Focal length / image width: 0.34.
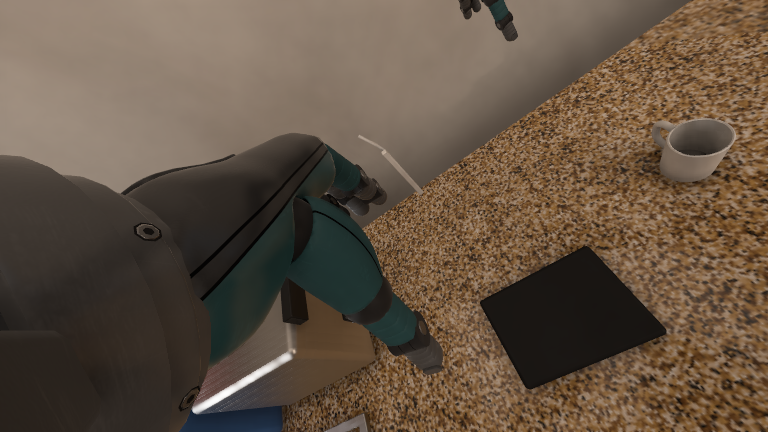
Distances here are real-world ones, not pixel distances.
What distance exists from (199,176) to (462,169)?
0.711m

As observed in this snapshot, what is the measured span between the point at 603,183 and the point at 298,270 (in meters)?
0.636

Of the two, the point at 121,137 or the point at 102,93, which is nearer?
the point at 102,93

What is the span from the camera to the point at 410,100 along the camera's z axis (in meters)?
0.851

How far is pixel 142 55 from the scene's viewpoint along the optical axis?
0.589 m

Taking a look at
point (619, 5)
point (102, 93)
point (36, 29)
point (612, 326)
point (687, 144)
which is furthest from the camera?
point (619, 5)

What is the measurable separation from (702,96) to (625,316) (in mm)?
430

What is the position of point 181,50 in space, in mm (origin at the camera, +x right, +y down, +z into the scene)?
(-433, -354, 602)

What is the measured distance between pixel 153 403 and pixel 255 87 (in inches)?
31.34

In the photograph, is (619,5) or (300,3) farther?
(619,5)

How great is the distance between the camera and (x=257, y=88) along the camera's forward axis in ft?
2.298

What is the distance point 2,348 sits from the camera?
1.8 cm

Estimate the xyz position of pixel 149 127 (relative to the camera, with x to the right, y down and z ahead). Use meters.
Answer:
(-0.578, -0.218, 0.693)

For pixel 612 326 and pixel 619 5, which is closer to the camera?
pixel 612 326

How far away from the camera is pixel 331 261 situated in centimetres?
9.1

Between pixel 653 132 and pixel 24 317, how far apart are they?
2.303 feet

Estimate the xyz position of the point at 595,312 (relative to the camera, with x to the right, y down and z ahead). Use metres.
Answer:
(0.340, 0.155, 0.452)

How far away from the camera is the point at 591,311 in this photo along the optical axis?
455 mm

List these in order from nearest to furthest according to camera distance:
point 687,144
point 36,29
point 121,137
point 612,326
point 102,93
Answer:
1. point 612,326
2. point 687,144
3. point 36,29
4. point 102,93
5. point 121,137

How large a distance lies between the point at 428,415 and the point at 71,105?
99.0cm

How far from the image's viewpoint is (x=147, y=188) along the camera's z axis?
63mm

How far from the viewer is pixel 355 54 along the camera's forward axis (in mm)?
710

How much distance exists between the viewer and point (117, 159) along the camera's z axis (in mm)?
726
